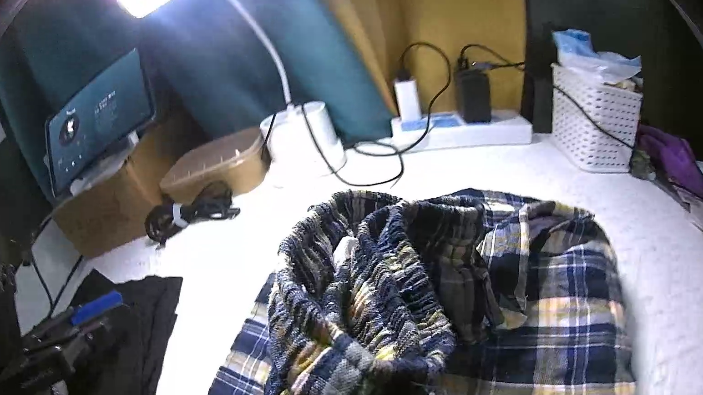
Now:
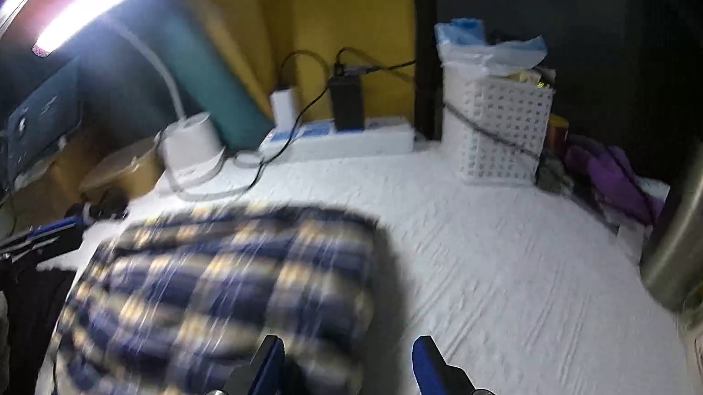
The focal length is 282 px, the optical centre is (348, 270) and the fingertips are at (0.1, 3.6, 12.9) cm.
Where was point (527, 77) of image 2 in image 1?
[627, 84]
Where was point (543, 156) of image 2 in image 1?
[634, 148]
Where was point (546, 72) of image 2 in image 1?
[637, 81]
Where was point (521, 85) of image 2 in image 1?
[623, 91]
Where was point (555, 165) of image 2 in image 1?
[644, 155]
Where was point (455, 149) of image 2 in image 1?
[573, 142]
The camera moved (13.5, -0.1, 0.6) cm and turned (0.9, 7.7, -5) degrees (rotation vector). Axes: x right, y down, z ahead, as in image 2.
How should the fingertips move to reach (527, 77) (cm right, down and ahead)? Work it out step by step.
Same point in image 1: (627, 84)
Lens distortion: too large to triangulate
Depth by eye: about 15.7 cm
Right of the camera: about 15.0 cm
Down from the camera: about -16.3 cm
From the fingertips = (right, down, depth) - fingertips = (15.0, -16.3, 15.7) - (0.1, 3.6, 12.9) = (14.9, -19.9, 2.8) cm
If I closed now, would that point be between the fingertips? no
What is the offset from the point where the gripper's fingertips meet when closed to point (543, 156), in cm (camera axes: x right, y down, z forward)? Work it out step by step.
Same point in image 1: (634, 148)
Lens distortion: too large to triangulate
Depth by eye: about 21.4 cm
Right of the camera: about 19.4 cm
Down from the camera: about -11.4 cm
From the fingertips = (right, down, depth) - fingertips = (19.4, -11.4, 21.4) - (0.1, 3.6, 12.9) = (19.3, -15.0, 8.5) cm
If I closed now, would that point be between the fingertips? no
